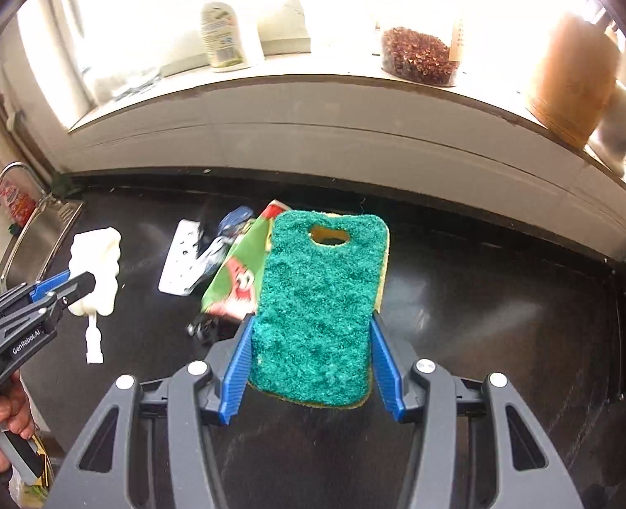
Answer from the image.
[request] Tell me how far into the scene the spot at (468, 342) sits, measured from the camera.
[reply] 0.223 m.
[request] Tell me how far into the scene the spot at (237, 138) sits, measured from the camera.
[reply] 0.284 m.
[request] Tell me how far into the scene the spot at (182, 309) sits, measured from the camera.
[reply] 0.271 m.
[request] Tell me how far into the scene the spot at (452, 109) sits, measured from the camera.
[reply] 0.178 m.
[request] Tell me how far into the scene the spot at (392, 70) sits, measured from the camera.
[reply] 0.177 m.
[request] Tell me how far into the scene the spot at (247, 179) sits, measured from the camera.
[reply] 0.321 m.
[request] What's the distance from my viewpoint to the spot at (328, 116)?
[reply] 0.229 m.
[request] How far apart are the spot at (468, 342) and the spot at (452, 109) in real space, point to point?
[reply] 0.232 m.
